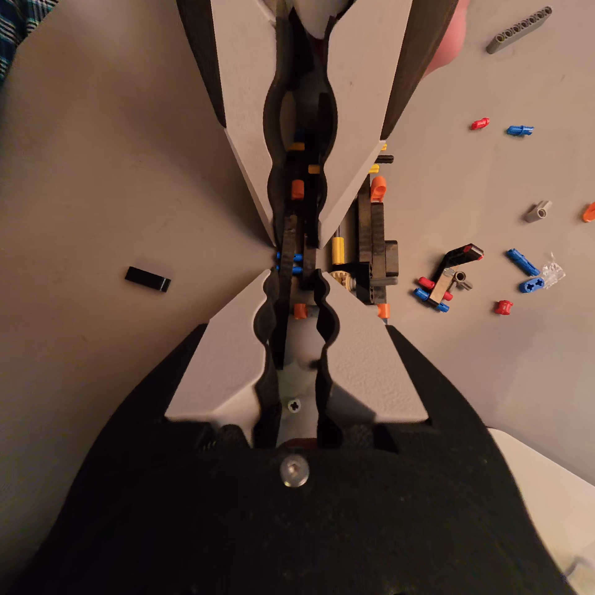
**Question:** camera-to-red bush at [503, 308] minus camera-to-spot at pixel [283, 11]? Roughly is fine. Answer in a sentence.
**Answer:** Relative to the spot at pixel [283, 11], the red bush at [503, 308] is further back by 6 centimetres.

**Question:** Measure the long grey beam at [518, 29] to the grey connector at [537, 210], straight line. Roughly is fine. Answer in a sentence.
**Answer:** The segment joining the long grey beam at [518, 29] and the grey connector at [537, 210] has a length of 13 centimetres.

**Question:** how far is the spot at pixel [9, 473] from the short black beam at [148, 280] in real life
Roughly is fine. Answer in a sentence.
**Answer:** The short black beam at [148, 280] and the spot at pixel [9, 473] are 12 centimetres apart.

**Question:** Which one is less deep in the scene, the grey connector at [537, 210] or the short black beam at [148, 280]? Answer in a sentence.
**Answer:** Comparing the grey connector at [537, 210] with the short black beam at [148, 280], the nearer to the camera is the short black beam.

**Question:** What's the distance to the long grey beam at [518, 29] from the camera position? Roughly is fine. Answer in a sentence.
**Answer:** From the viewpoint of this photo, the long grey beam at [518, 29] is 18 centimetres away.

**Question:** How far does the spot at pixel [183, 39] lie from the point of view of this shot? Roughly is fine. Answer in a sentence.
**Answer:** In this image, the depth of the spot at pixel [183, 39] is roughly 16 centimetres.

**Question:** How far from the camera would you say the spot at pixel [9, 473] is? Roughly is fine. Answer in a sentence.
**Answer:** From the lens, the spot at pixel [9, 473] is about 13 centimetres away.

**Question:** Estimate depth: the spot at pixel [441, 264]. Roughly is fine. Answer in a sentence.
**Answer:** From the lens, the spot at pixel [441, 264] is about 16 centimetres away.

